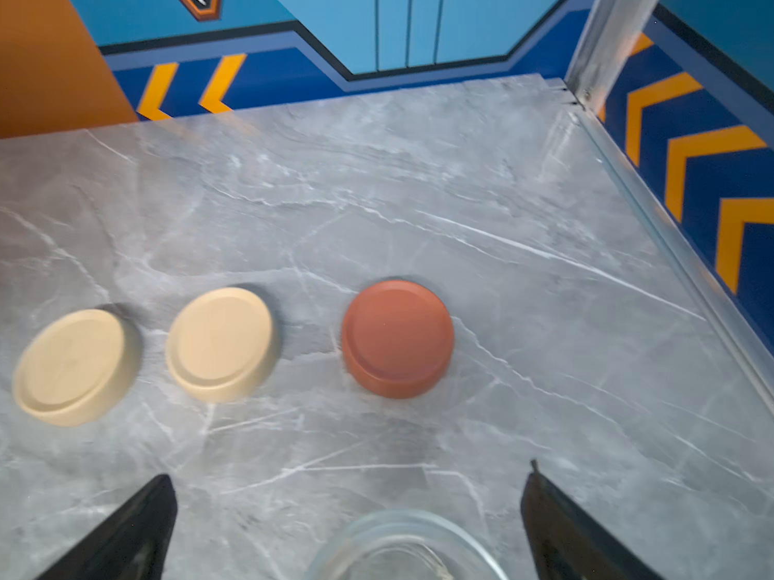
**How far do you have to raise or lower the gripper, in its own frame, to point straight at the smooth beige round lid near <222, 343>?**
5.9 centimetres down

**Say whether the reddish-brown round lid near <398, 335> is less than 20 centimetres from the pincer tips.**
yes

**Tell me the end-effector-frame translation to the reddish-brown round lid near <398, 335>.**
3.5 centimetres right, 5.1 centimetres down and 15.4 centimetres forward

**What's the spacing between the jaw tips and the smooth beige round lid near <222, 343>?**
roughly 19.0 centimetres

